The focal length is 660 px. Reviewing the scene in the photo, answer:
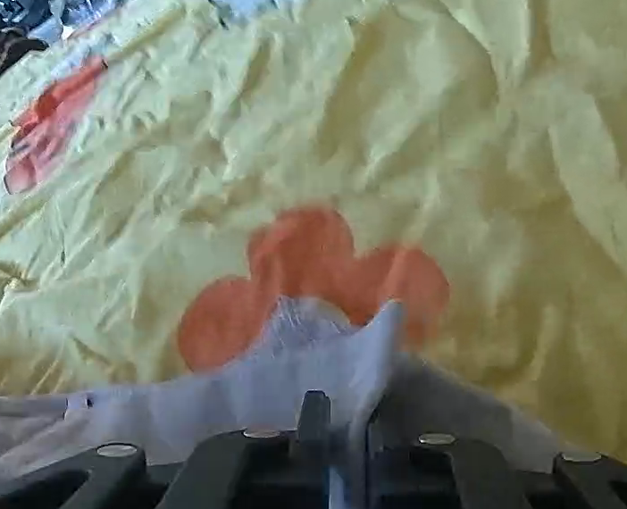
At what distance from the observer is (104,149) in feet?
1.18

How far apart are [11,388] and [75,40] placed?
38.9 centimetres

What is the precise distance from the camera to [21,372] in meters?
0.26

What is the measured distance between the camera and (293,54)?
0.33m

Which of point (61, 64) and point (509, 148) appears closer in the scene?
point (509, 148)

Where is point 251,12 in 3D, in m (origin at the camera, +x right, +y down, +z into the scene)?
(-0.039, -0.149, 0.393)

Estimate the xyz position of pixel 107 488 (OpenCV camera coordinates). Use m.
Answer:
(-0.026, 0.029, 0.077)

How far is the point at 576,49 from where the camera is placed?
231 millimetres

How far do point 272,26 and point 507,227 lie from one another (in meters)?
0.23

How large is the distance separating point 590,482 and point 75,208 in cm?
30.2

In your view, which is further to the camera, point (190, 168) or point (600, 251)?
point (190, 168)

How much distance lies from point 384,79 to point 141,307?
136 mm

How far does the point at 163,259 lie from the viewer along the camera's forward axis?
0.26m

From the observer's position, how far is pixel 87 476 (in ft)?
0.27

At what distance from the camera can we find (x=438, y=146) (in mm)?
230

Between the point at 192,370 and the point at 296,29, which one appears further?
the point at 296,29

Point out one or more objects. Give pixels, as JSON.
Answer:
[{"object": "garment", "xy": [351, 356]}]

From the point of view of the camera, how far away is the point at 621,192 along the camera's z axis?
7.09 inches
